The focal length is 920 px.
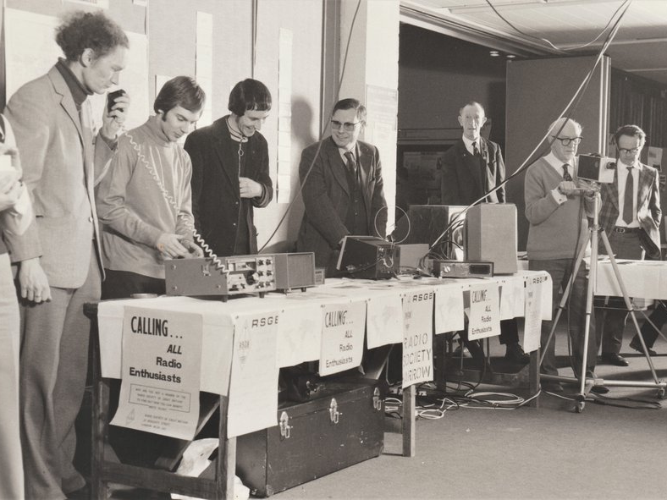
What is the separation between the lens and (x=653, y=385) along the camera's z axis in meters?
5.11

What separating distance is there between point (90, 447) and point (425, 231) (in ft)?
7.59

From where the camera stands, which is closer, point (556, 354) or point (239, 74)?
point (239, 74)

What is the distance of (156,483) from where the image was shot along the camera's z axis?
305cm

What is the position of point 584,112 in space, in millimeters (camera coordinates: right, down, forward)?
(2539, -1396, 9305)

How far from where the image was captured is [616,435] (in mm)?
4352

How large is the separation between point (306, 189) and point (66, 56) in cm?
179

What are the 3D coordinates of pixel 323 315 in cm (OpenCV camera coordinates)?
(-4, 24, 332)

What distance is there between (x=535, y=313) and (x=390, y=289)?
136 cm

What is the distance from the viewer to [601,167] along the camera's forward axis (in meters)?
4.95

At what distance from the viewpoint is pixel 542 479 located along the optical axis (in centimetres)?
359

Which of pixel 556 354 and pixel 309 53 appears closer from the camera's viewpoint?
pixel 309 53

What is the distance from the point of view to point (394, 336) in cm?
373

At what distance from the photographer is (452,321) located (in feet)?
13.4

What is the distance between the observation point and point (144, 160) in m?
3.42

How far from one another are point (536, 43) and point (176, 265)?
7169 mm

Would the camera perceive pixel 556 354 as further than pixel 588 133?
No

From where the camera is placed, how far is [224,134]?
13.7 feet

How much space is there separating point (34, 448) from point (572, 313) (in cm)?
347

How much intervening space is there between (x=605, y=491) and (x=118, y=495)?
5.86ft

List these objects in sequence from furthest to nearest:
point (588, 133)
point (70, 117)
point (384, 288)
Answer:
point (588, 133)
point (384, 288)
point (70, 117)

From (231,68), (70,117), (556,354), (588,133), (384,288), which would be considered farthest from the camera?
(588,133)

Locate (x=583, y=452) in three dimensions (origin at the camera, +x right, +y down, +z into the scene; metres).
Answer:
(1.09, 0.88, 4.02)
